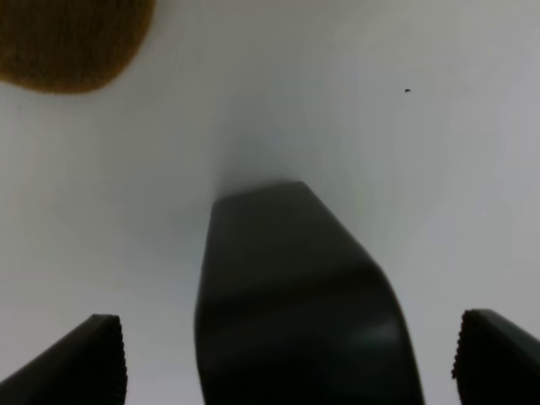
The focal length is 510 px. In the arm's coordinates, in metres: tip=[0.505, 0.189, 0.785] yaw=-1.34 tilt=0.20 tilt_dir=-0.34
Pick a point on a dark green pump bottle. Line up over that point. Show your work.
Dark green pump bottle: at (295, 270)
Spot straight below the gripper: (266, 255)
Gap right in the picture ≈ -0.002 m
Gap up in the picture ≈ 0.025 m (as if seen from straight overhead; perspective puts the point's pixel below the landing spot)
Picture right, in the arm's axes = (cos(yaw), sin(yaw)) = (cos(-1.34), sin(-1.34)) = (0.229, -0.973)
Picture up, in the arm's axes = (-sin(yaw), cos(yaw)) = (0.973, 0.229)
Move = gap right × picture right + gap up × picture up = -0.002 × (0.229, -0.973) + 0.025 × (0.973, 0.229) = (0.024, 0.008) m
New position = tip + move = (0.505, 0.189) + (0.024, 0.008) = (0.529, 0.197) m
Distance to move = √(0.024² + 0.008²) = 0.025 m
Already lined up (within 0.02 m)? 0.025 ≥ 0.02, so no
